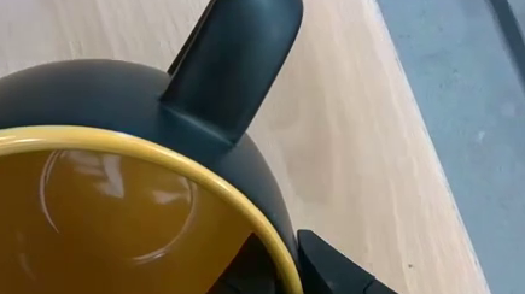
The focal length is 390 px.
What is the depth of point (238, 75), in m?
0.087
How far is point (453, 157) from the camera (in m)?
1.221
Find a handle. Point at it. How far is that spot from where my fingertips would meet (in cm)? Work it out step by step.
Where the fingertips would meet: pixel (294, 248), depth ≈ 10.9 cm
Handle: pixel (234, 48), depth ≈ 8.6 cm
Ahead = object depth − fingertip depth = 8.6 − 10.9 = -2.3 cm
Right of the fingertips ≈ -1.5 cm
Down from the fingertips ≈ -4.8 cm
Straight-line distance = √(ahead² + right² + down²) = √((-2.3)² + (-1.5)² + (-4.8)²) = 5.5 cm
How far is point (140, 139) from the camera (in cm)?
7.1
